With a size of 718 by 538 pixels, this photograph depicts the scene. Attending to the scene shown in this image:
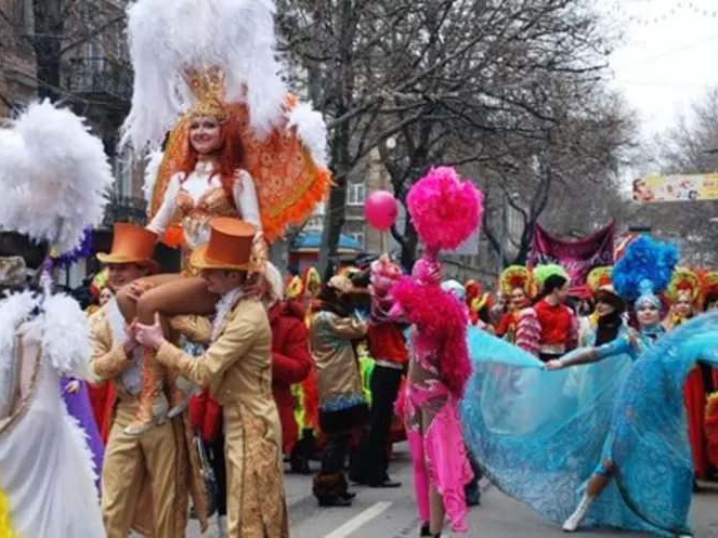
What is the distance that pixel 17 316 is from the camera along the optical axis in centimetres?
458

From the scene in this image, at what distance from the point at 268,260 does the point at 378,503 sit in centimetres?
427

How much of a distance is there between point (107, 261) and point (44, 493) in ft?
4.63

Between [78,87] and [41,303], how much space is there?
24.3 m

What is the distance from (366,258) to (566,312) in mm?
1995

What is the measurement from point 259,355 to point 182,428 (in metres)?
0.53

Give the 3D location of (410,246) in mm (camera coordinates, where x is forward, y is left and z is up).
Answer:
(30193, -1341, 587)

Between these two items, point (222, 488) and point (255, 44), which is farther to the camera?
point (222, 488)

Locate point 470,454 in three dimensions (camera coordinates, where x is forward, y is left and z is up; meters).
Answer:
(8.74, -0.83, -1.38)

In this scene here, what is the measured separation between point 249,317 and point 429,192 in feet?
7.51

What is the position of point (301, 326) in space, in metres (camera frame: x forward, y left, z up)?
(7.87, 0.39, -0.39)

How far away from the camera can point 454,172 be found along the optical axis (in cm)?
749

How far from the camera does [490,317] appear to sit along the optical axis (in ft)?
44.4

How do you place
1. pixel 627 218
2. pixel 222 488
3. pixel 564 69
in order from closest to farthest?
pixel 222 488 < pixel 564 69 < pixel 627 218

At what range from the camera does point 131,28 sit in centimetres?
598

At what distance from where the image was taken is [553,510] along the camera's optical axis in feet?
27.6

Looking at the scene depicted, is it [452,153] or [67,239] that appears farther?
[452,153]

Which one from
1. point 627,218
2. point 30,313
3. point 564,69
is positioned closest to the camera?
point 30,313

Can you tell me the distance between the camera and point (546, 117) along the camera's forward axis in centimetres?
1904

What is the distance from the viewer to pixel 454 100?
18757 mm

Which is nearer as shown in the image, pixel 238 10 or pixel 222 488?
pixel 238 10

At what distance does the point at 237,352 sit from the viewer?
17.5 feet

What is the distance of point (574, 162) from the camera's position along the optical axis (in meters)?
21.9
